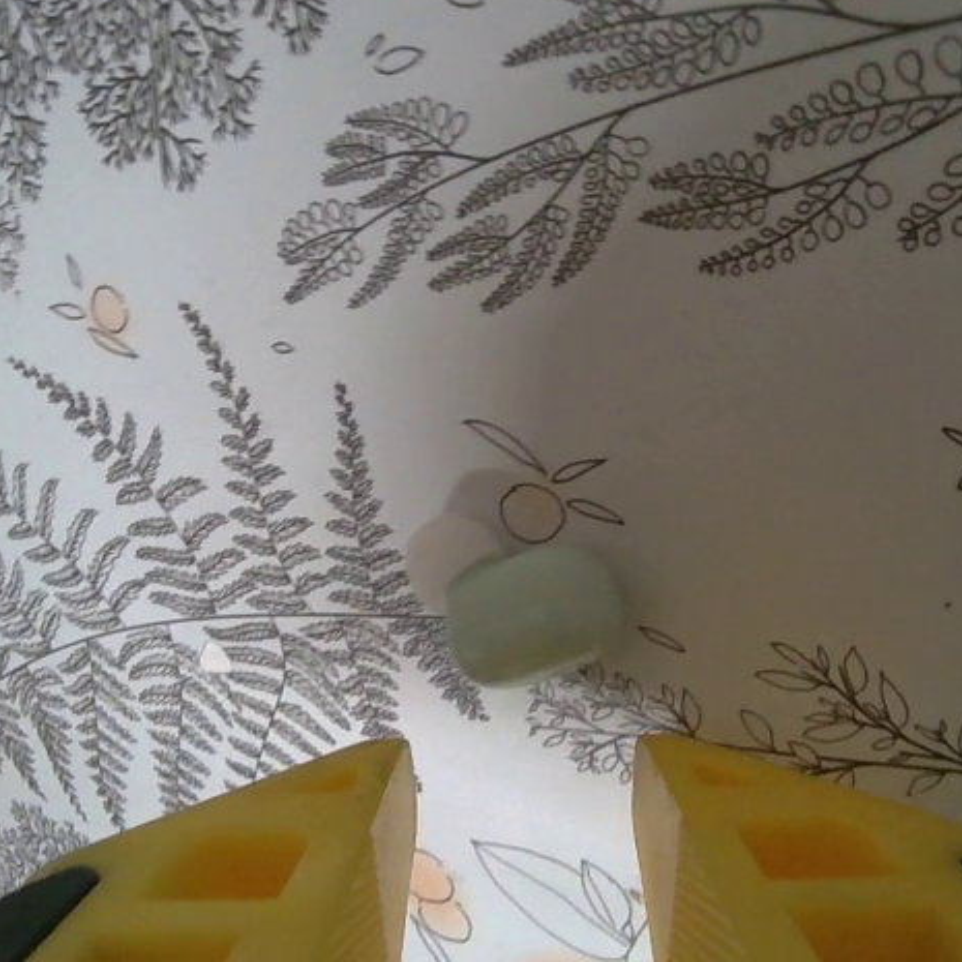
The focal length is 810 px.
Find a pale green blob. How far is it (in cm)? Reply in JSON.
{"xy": [534, 615], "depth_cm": 9.8}
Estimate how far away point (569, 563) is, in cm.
9.7
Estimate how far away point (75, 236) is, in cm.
12.1
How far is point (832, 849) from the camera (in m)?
0.072
